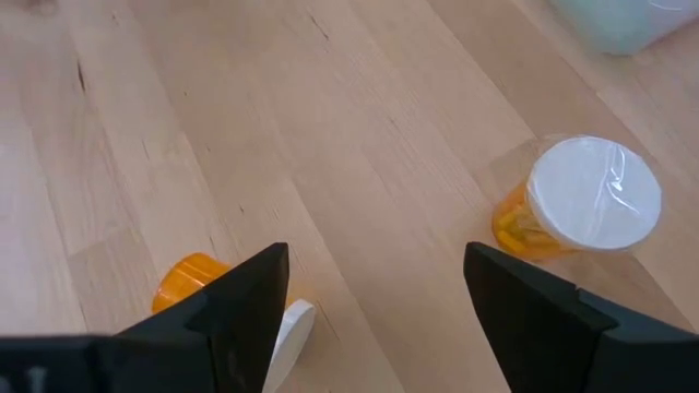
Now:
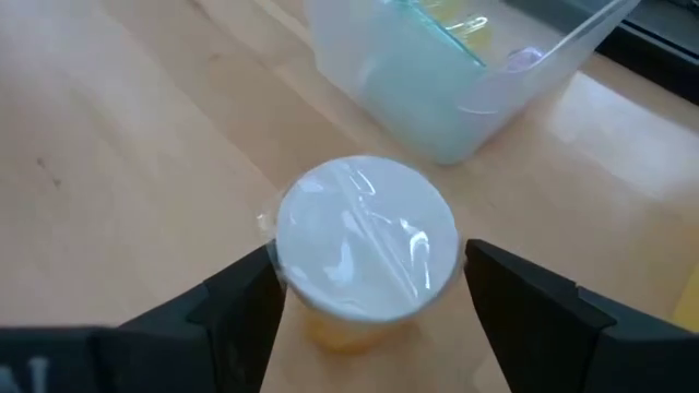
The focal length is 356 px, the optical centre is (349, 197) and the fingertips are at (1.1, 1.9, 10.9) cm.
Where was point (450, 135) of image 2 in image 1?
[630, 29]
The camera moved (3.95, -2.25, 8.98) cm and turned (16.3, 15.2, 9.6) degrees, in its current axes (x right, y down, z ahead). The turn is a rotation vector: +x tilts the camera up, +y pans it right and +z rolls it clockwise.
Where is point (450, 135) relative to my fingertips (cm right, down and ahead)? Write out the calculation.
Same point in image 1: (630, 29)
Lens distortion: small, but the point shifts too little to triangulate reliably
Estimated depth ≈ 16.6 cm
Right of the camera = (x − centre x) × depth ÷ focal length = (450 − 349) × 16.6 ÷ 356 = 4.7 cm
Down from the camera = (y − centre y) × depth ÷ focal length = (135 − 197) × 16.6 ÷ 356 = -2.9 cm
From the fingertips = (right, down, depth) − fingertips = (4.7, -2.9, 16.6) − (1.1, 1.9, 10.9) = (3.6, -4.8, 5.7) cm
Between the fingers? no
